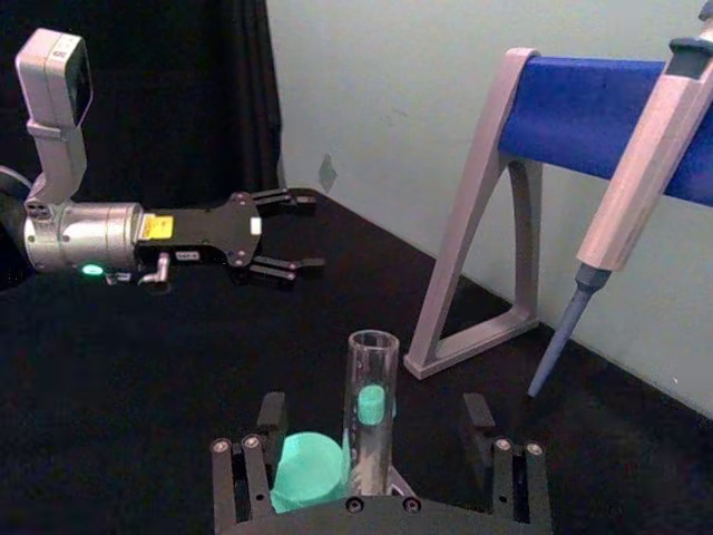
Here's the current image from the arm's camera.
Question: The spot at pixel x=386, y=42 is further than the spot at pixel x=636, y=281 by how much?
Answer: 20.6 cm

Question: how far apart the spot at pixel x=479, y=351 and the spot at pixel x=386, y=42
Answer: 42.7 cm

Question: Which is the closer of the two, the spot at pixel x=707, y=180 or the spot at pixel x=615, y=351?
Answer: The spot at pixel x=707, y=180

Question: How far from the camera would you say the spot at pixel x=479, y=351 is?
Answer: 43.1 cm

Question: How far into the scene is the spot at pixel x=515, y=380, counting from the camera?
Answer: 39.8 cm

